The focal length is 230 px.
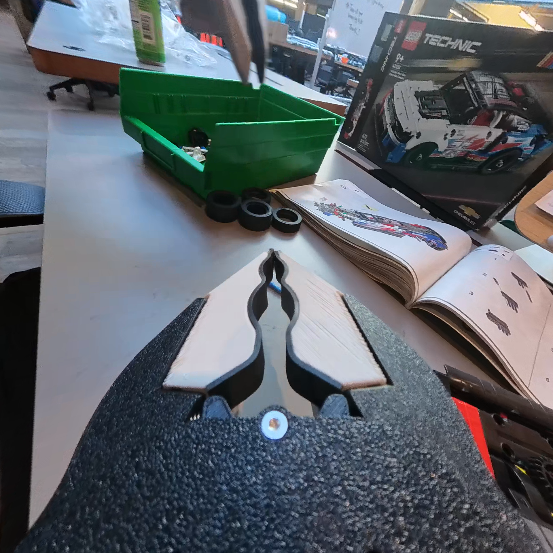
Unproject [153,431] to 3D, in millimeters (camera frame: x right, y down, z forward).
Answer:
(-28, 36, 54)

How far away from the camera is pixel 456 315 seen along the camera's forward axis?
0.737 ft

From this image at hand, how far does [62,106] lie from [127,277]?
10.055ft

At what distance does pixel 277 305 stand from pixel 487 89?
532mm

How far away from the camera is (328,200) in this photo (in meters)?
0.38

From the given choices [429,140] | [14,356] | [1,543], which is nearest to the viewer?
[1,543]

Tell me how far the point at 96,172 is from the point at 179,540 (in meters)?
0.41

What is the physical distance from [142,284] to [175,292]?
1.19 inches

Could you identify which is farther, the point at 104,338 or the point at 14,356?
the point at 14,356

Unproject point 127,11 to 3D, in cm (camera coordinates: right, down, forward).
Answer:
(-33.5, -59.4, 52.1)

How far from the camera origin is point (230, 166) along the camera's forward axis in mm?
296

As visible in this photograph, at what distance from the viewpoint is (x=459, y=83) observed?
43.1 cm

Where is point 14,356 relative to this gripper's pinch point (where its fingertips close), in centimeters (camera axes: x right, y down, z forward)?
(-25.4, 9.2, 7.3)

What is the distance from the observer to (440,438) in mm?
53

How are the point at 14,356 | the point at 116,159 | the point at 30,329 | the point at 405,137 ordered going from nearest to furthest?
1. the point at 14,356
2. the point at 30,329
3. the point at 116,159
4. the point at 405,137

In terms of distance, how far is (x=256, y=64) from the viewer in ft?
0.78

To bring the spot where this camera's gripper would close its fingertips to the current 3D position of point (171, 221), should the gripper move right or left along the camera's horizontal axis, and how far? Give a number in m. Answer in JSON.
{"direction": "left", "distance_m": 0.127}

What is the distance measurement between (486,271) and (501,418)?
0.20m

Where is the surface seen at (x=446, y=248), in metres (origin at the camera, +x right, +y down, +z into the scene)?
(0.221, -0.036, 0.301)

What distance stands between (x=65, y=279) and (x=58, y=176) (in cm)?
18.6

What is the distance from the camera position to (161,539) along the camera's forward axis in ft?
0.12

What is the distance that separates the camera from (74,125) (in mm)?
400

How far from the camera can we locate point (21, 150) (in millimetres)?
1551

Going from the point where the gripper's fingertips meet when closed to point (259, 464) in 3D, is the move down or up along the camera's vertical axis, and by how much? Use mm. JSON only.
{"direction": "down", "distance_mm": 51}

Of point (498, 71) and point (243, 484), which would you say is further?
point (498, 71)

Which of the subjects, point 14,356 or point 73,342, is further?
point 14,356

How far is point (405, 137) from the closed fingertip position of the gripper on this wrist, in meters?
0.57
